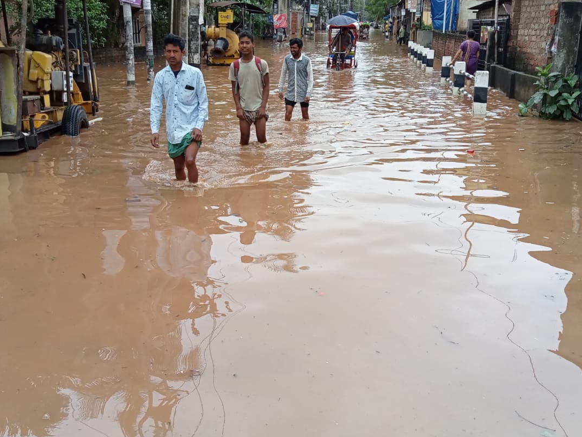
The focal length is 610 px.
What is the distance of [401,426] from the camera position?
2.70 metres

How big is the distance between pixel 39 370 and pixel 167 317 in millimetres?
787

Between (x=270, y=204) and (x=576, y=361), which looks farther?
(x=270, y=204)

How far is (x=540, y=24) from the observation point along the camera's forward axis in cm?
1469

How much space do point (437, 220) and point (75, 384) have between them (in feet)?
11.3

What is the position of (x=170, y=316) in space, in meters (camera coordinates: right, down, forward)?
(-0.72, 0.59, 3.70)

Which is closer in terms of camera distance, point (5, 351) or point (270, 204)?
point (5, 351)

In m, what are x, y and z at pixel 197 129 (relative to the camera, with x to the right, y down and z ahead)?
(-0.93, -0.89, 6.12)

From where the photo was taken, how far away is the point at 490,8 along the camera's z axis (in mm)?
25891

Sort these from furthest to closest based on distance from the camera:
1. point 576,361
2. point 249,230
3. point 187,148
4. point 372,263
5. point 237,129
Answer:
point 237,129
point 187,148
point 249,230
point 372,263
point 576,361

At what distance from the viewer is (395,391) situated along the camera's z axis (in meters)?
2.95

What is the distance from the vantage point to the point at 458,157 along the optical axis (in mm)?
7968

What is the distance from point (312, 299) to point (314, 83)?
15.6 meters

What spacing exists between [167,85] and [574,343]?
172 inches

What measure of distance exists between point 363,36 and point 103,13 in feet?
168

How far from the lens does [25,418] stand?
276cm

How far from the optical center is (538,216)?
5.56 meters

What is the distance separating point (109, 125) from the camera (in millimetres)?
10474

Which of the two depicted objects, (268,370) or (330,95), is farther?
(330,95)

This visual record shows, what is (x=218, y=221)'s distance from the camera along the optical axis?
547 cm

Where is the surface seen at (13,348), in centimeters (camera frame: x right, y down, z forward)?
(-148, 69, 332)

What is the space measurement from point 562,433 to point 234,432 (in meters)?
1.42

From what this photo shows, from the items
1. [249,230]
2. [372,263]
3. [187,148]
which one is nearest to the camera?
[372,263]
